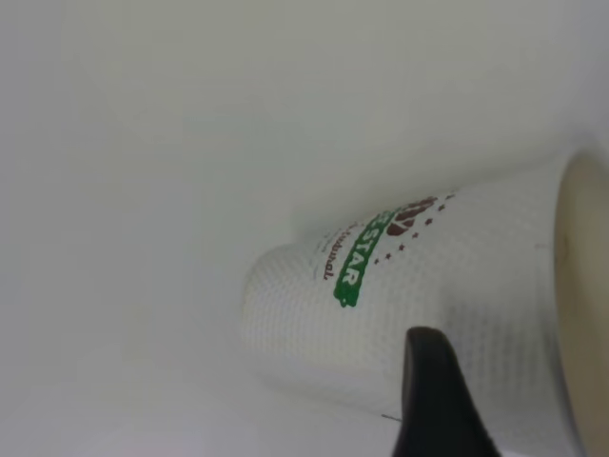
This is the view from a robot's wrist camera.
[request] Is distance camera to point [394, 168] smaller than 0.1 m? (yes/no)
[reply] no
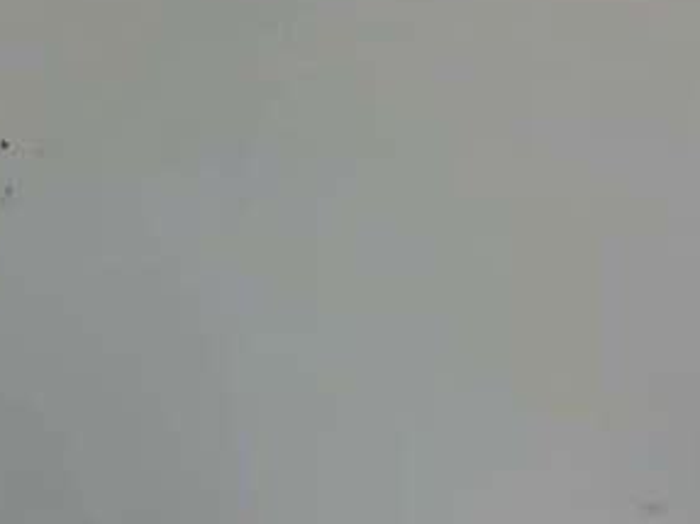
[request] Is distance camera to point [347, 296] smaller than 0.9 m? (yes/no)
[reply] yes
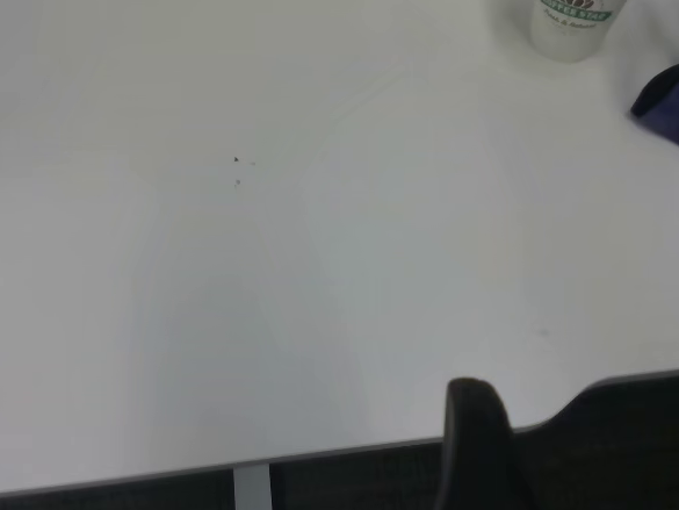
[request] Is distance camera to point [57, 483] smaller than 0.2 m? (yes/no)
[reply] no
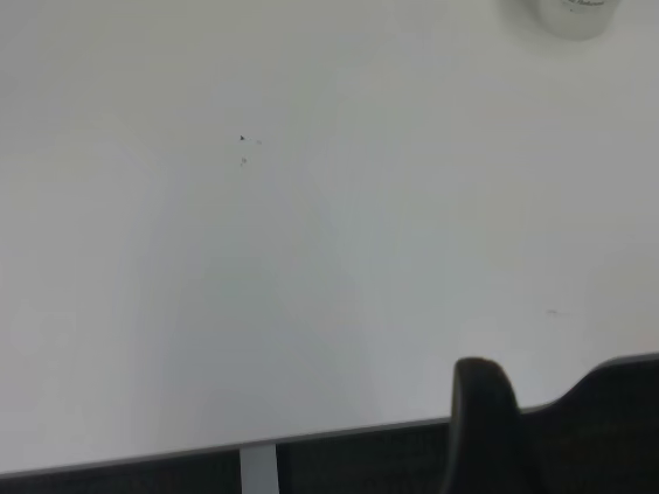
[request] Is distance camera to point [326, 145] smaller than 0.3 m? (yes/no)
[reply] no
